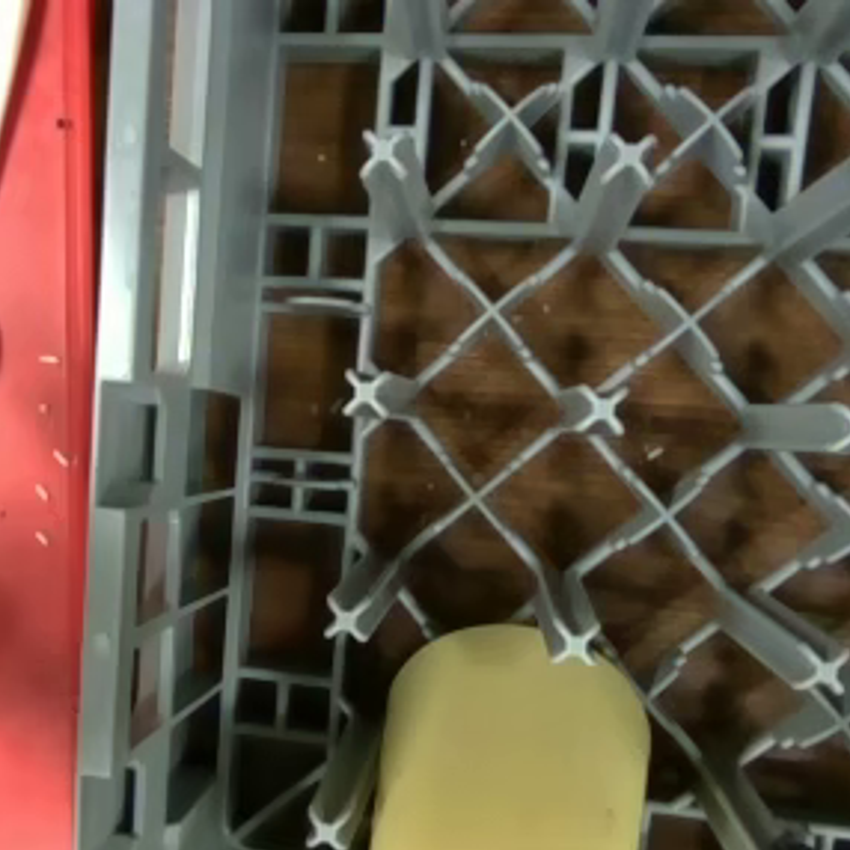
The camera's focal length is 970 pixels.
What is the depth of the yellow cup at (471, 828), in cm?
22.8
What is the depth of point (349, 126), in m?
0.30
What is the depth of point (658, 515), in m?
0.28
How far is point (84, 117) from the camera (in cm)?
30.9
